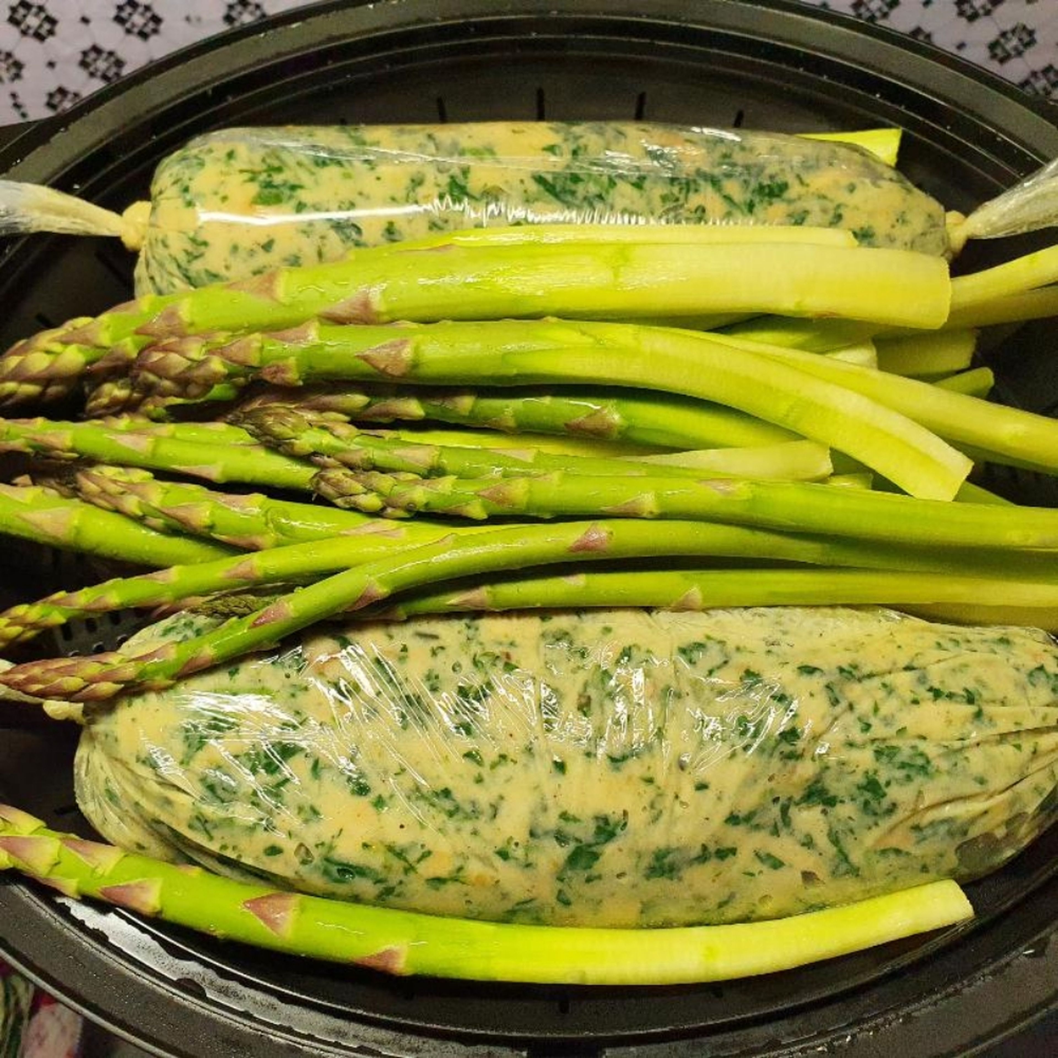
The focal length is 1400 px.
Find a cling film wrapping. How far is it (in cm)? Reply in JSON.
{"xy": [499, 185], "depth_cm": 33.4}
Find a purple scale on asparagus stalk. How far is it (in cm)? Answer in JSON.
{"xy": [94, 854], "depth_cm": 29.4}
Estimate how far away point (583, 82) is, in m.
0.38
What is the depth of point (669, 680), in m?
0.30
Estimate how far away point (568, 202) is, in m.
0.33
